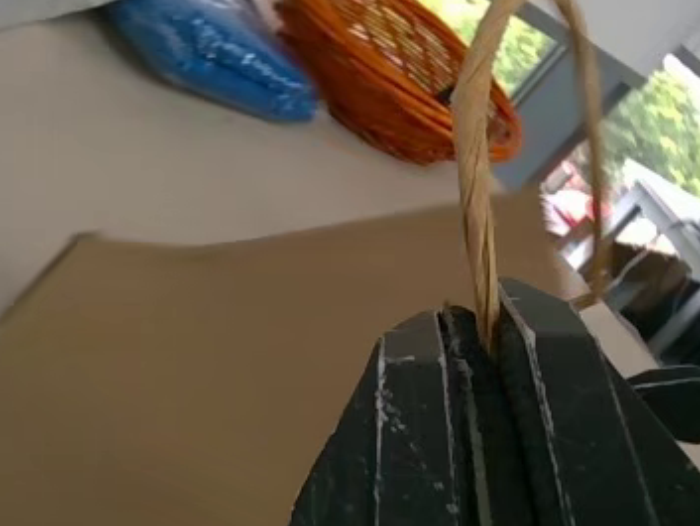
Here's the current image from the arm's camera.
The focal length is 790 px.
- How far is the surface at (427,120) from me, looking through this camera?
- Close to 57.7 centimeters.
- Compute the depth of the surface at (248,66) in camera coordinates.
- About 50.8 centimeters.
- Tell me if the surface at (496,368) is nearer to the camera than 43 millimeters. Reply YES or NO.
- NO
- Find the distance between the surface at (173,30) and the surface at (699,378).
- Close to 35.6 centimeters.
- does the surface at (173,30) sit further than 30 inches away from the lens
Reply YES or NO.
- NO
